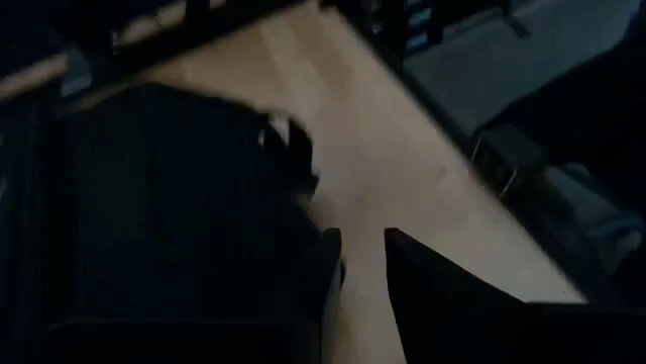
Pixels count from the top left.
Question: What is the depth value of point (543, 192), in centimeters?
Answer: 25.6 cm

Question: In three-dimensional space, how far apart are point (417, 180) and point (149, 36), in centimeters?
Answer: 48.9 cm

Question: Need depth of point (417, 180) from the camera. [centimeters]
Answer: 31.6 cm

